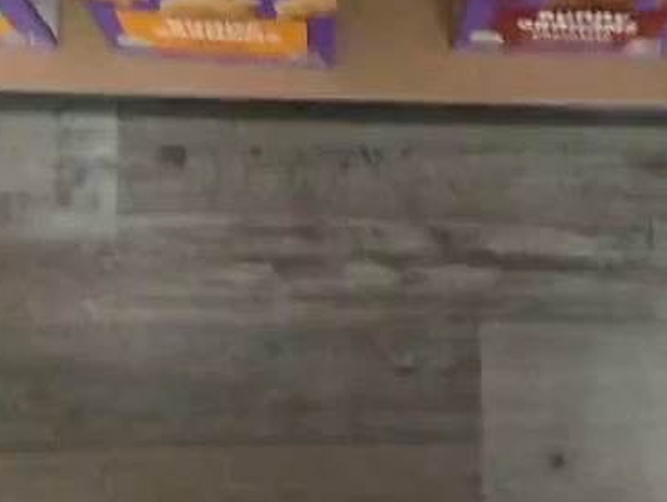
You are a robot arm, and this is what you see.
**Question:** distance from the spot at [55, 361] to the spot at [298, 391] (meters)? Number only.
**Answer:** 0.161

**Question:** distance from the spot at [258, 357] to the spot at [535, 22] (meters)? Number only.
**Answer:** 0.283

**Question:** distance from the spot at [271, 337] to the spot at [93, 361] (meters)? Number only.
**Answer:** 0.118

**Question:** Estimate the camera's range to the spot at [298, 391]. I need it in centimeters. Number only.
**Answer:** 73.8

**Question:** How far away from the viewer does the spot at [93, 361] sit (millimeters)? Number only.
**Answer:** 738

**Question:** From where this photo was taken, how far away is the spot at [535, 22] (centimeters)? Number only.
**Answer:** 65.1

